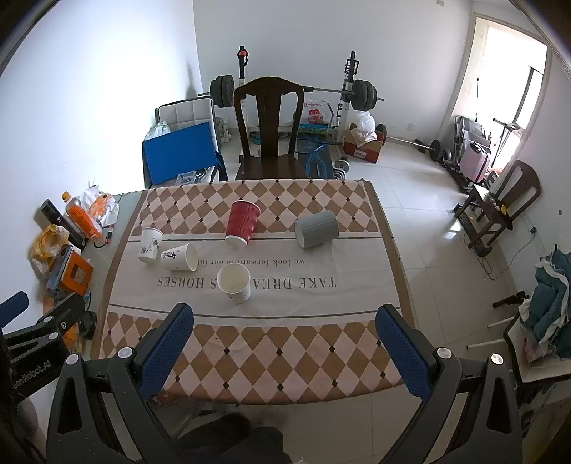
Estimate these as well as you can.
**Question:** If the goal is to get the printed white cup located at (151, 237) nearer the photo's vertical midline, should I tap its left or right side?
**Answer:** Left.

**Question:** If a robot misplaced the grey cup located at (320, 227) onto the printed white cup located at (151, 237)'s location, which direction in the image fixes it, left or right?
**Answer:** Right.

